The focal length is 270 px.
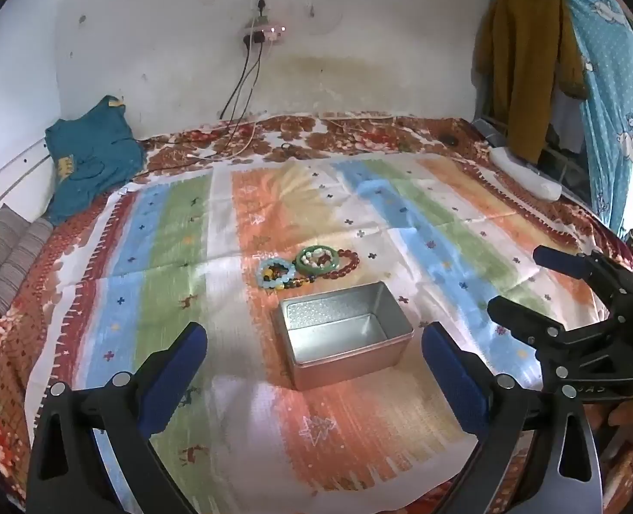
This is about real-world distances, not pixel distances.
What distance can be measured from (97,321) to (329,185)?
612 millimetres

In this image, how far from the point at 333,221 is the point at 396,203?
176 millimetres

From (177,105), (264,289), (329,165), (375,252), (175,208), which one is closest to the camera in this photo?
(264,289)

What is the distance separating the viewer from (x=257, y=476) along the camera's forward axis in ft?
0.64

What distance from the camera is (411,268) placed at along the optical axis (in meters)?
0.46

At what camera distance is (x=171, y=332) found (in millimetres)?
329

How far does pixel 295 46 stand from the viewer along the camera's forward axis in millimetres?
822

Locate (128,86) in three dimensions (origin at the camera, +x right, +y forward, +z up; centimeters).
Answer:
(-78.6, 72.0, 70.9)

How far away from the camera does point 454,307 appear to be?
0.38 metres

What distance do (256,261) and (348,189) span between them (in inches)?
13.44

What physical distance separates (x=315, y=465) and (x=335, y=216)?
1.537ft

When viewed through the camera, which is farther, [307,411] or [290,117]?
[290,117]

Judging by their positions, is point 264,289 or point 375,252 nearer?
point 264,289

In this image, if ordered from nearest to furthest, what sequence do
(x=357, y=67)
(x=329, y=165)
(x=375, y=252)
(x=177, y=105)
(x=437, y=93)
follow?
(x=375, y=252), (x=329, y=165), (x=177, y=105), (x=357, y=67), (x=437, y=93)

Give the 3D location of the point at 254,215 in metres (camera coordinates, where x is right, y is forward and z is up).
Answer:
(-0.134, 0.563, 0.091)

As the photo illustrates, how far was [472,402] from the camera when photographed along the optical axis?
0.208 ft

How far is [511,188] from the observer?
0.81 m

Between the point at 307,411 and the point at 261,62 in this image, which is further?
the point at 261,62

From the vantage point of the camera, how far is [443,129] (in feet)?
3.50

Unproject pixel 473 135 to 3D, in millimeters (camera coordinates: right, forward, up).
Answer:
(768, 1035, 589)

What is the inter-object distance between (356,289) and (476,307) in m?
0.23

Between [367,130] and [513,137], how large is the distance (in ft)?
2.28

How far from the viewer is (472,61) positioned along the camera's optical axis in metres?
0.95
